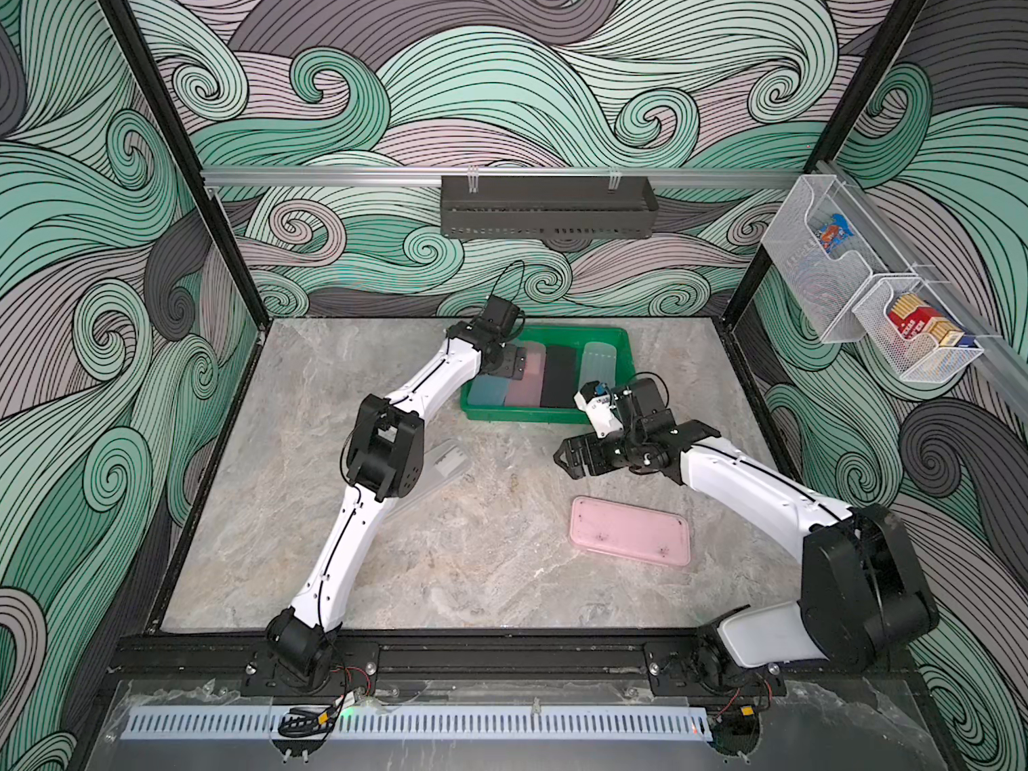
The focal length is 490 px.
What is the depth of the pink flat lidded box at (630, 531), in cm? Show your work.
Opposite edges: (567, 519), (692, 543)
True size ≈ 21.4 cm
Apparent size = sqrt((692 - 567)^2 + (543 - 519)^2) = 127 px
Depth = focal length * true size / apparent size = 490 * 21.4 / 127 = 82.6 cm
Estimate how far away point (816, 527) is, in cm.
45.7
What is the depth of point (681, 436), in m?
0.636
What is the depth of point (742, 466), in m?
0.556
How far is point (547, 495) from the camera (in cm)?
93.9
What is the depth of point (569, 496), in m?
0.934
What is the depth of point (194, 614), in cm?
80.4
